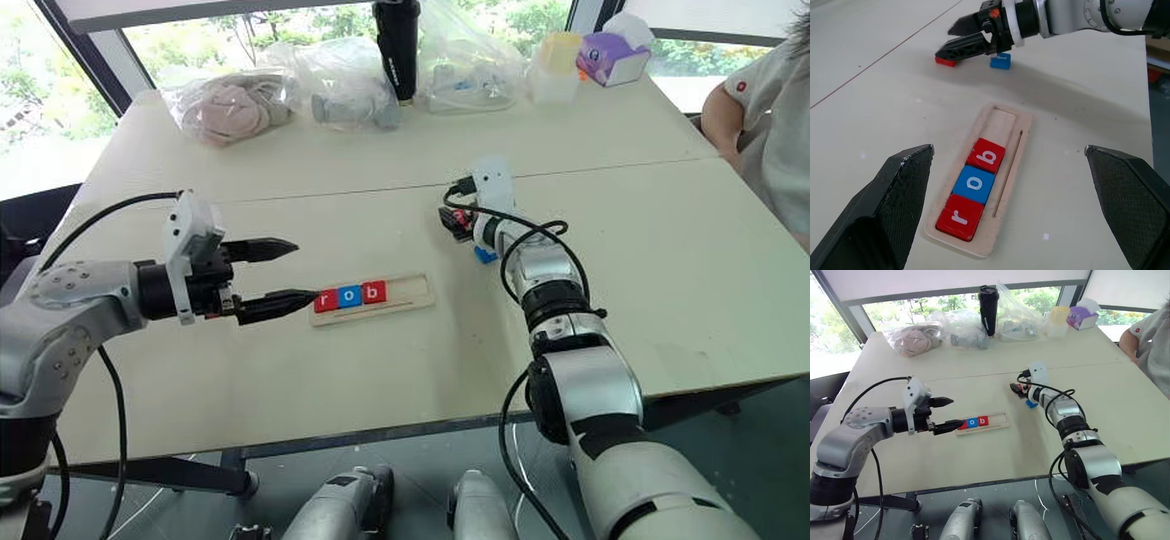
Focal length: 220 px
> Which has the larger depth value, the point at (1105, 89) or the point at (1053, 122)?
the point at (1105, 89)
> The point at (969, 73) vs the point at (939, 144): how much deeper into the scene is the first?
8 cm
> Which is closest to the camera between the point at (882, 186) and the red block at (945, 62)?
the point at (882, 186)
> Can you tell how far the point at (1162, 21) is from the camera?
22 cm
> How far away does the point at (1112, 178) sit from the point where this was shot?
8 cm
